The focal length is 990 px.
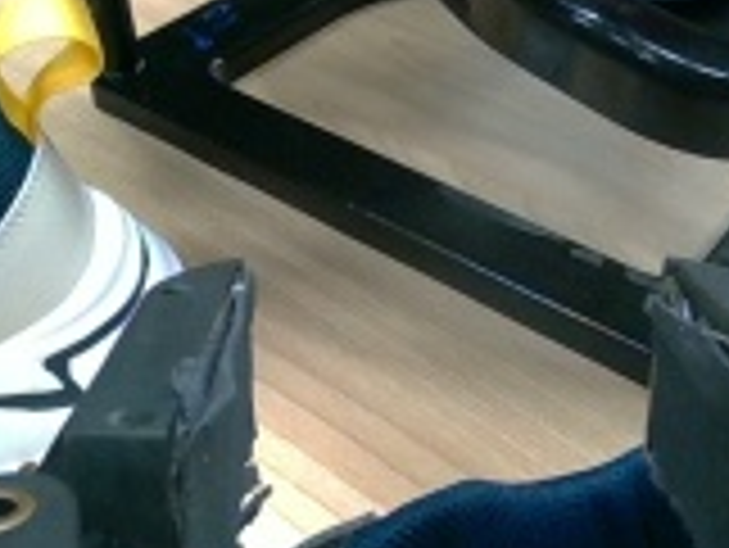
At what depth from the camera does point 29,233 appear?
22.3 centimetres

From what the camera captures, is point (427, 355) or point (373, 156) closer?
point (427, 355)

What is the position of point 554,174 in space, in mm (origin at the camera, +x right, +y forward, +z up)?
(65, 338, 34)

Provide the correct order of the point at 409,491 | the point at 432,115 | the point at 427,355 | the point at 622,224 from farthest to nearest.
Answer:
the point at 432,115, the point at 622,224, the point at 427,355, the point at 409,491

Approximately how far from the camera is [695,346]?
0.304 ft

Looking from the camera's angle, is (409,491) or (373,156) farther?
(373,156)

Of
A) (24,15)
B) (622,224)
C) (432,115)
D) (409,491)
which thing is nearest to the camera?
(24,15)

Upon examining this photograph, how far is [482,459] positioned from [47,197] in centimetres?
12.4

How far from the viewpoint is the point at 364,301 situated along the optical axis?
294 millimetres

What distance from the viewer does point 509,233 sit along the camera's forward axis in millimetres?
297

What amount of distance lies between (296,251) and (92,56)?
0.360ft

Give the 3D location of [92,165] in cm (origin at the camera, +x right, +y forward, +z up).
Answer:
(-9.6, 34.7, 3.8)

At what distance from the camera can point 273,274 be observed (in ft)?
0.997

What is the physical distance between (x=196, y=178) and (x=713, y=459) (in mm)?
270

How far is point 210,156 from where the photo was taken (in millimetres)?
343

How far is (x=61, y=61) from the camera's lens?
0.700 ft

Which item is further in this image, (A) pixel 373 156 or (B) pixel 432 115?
(B) pixel 432 115

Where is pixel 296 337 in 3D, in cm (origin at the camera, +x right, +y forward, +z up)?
(-2.0, 28.4, -1.8)

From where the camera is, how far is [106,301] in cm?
24.3

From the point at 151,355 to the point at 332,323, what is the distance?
0.672ft

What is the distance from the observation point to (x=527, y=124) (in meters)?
0.359

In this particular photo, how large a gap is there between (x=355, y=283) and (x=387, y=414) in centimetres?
5.2

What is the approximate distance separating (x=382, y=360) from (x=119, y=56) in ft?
0.543
